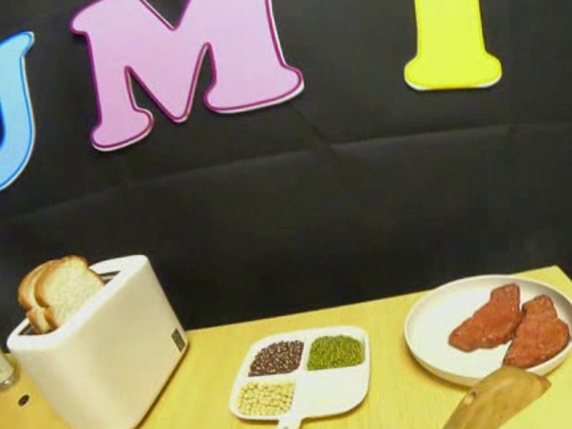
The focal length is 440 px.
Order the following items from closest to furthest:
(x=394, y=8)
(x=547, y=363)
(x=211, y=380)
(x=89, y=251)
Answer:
1. (x=547, y=363)
2. (x=211, y=380)
3. (x=394, y=8)
4. (x=89, y=251)

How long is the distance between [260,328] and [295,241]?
0.178 meters

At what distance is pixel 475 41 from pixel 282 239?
1.583ft

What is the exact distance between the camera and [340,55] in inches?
24.14

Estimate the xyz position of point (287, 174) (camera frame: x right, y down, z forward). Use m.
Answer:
(0.000, -0.070, 0.664)

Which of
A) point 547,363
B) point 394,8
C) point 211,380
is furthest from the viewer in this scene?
point 394,8

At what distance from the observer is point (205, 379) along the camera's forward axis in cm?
50.1

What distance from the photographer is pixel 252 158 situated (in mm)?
660

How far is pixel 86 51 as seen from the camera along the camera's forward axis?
2.030 ft

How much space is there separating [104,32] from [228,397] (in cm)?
64.9

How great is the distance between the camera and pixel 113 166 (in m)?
0.670

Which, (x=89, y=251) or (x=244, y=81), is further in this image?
(x=89, y=251)

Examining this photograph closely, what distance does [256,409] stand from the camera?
40.1 cm

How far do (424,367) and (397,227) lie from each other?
0.319 metres

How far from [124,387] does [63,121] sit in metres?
0.494

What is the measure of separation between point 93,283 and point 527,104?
28.16 inches

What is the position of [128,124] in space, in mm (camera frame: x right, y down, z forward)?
(-264, -169, 651)

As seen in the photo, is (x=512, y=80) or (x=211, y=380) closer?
(x=211, y=380)

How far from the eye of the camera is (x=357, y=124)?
63.9 centimetres

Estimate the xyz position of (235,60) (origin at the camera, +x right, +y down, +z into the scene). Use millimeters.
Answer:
(-91, -267, 620)

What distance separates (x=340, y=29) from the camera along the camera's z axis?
1.976 feet

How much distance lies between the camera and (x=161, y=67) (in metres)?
0.625
